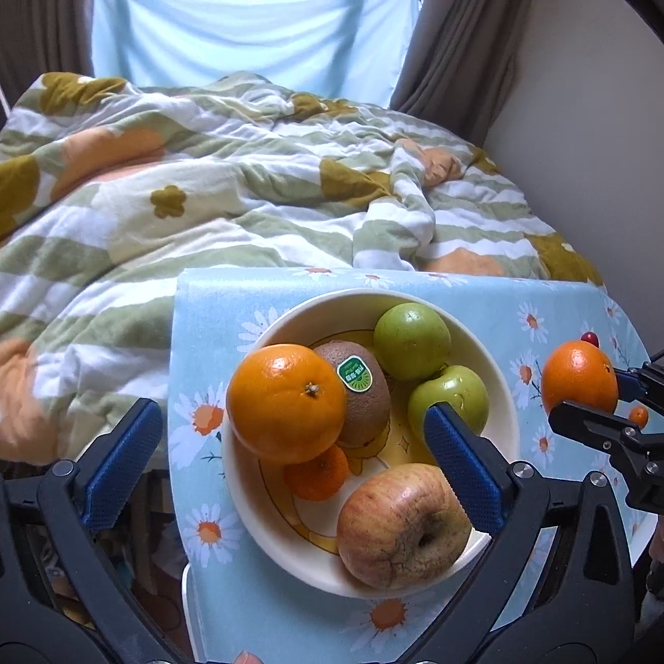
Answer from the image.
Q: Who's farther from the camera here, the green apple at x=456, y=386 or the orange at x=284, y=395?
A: The green apple
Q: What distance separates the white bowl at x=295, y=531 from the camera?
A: 14.7 cm
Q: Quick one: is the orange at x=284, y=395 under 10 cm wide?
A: Yes
